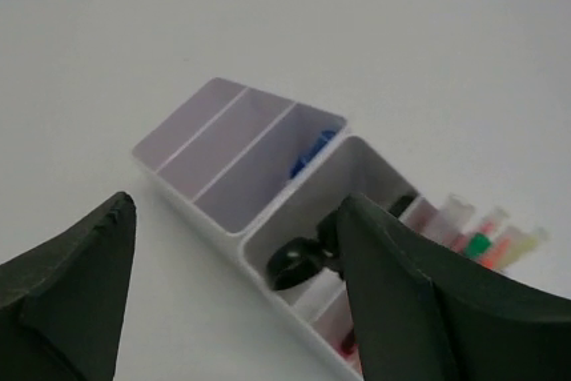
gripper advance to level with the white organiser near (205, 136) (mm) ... 157
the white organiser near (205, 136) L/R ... left
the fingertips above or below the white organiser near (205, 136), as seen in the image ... below
